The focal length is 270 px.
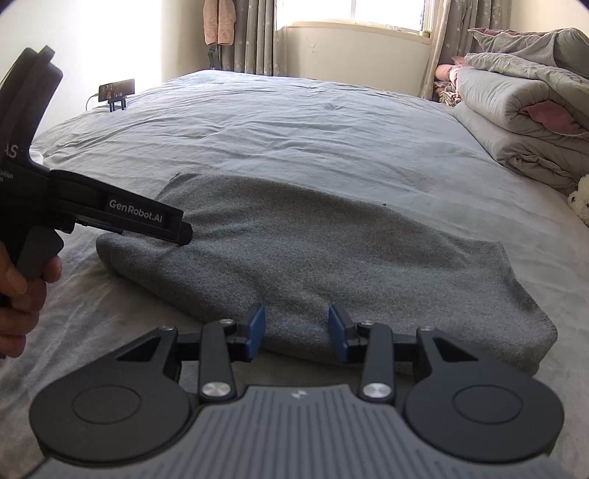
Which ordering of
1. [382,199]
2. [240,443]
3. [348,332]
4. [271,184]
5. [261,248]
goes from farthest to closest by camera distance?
[382,199]
[271,184]
[261,248]
[348,332]
[240,443]

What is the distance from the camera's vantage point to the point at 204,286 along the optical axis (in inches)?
6.69

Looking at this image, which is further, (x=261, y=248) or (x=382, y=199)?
(x=382, y=199)

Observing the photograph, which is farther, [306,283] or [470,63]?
[470,63]

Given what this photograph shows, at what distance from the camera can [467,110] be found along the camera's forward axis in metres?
0.705

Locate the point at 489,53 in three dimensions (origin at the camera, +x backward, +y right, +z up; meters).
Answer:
(-0.575, 0.651, 0.642)

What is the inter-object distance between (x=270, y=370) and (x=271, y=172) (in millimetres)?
255

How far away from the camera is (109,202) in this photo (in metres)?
0.106

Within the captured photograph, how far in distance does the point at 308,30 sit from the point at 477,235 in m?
2.420

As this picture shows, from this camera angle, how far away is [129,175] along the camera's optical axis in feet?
1.075

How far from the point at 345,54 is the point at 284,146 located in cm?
210.5

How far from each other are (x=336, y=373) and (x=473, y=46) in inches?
96.86

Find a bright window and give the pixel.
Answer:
(353, 14)

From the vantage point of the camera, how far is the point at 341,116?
1.978ft

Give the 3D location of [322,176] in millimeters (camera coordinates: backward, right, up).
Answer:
(-338, 32, 85)

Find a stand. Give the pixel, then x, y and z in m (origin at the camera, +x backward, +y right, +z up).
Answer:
(117, 99), at (-0.774, -0.686, 0.556)

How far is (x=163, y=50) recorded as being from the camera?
163.4cm

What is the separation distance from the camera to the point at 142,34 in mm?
1375

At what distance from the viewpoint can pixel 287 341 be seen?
0.145 m
